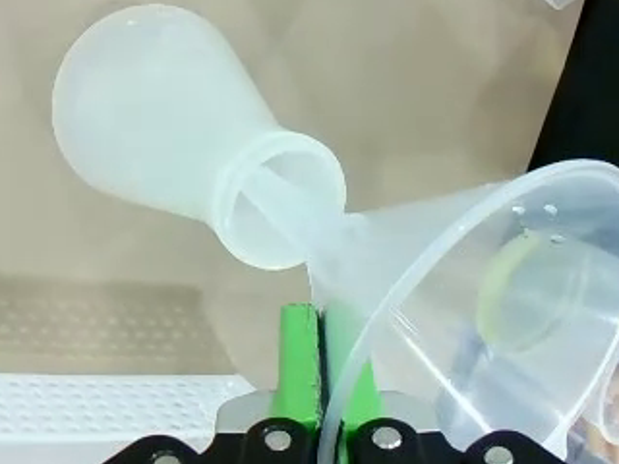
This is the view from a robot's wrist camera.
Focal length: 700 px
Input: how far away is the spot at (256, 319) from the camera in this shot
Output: 460 mm.
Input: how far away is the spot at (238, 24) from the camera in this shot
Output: 376 mm.
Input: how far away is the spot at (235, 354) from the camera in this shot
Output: 463 mm.
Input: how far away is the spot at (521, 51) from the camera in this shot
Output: 490 mm.
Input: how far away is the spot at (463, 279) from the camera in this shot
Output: 176 mm.
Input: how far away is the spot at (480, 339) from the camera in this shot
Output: 177 mm.
